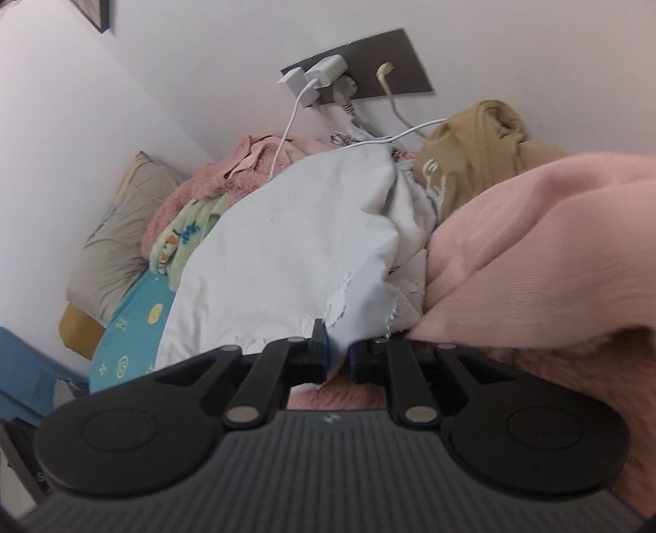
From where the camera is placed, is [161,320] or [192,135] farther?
[192,135]

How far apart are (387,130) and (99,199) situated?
4.069ft

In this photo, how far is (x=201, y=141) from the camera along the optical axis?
3.799 ft

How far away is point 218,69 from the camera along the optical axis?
1.808 ft

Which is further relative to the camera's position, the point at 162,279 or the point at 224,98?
the point at 162,279

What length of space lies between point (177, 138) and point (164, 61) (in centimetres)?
56.1

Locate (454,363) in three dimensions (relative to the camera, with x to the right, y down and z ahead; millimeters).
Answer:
(34, 30, 77)

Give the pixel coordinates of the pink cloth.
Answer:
(533, 254)

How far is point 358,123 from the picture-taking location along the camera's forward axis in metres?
0.413

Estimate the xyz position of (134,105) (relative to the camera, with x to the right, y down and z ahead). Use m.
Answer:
(-0.854, -0.645, 0.995)

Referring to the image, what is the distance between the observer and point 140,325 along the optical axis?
0.781 metres

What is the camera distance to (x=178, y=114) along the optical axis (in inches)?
40.19

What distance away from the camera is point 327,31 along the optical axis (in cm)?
31.8

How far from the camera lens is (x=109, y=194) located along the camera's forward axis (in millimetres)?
1039

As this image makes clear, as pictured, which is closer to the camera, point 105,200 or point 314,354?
point 314,354

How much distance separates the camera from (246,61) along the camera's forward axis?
475 millimetres

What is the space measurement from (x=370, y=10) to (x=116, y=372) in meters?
1.049
